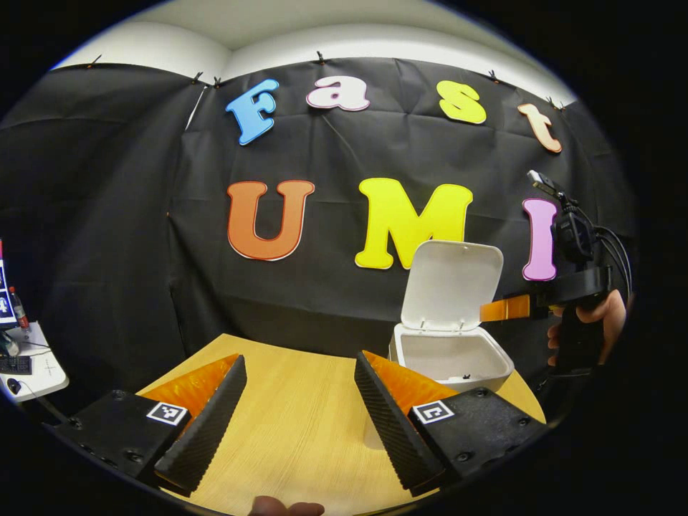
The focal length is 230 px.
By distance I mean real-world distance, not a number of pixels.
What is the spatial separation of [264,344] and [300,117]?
0.925m

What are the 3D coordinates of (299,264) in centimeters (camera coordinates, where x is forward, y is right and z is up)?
(70.4, -13.7, -2.1)

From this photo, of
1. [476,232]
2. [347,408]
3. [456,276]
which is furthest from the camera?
[476,232]

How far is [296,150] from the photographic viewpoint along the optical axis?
67.2cm

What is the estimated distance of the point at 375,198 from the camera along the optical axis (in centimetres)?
66.5

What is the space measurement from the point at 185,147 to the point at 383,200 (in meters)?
0.763

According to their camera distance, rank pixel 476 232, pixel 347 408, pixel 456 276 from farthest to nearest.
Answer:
1. pixel 476 232
2. pixel 347 408
3. pixel 456 276

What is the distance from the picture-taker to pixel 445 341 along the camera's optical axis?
40.9 centimetres

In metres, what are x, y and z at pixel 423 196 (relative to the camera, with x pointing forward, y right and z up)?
(0.646, 0.245, 0.210)

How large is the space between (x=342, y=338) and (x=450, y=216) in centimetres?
55.7

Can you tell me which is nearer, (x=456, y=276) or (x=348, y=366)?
(x=456, y=276)

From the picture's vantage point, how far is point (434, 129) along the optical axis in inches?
24.35

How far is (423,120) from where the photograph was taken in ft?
2.033

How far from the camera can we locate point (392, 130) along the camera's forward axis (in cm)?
64.0

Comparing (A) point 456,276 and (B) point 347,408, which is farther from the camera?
(B) point 347,408

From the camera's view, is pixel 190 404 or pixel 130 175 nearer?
pixel 190 404

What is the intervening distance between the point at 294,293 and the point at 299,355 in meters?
0.247

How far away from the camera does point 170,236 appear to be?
678 millimetres

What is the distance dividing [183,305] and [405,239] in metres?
0.856

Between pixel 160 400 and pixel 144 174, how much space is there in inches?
33.94

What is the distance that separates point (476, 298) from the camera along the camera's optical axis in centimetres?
39.2

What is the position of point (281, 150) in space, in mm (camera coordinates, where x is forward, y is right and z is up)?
(674, -196, 416)

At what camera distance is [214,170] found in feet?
2.208
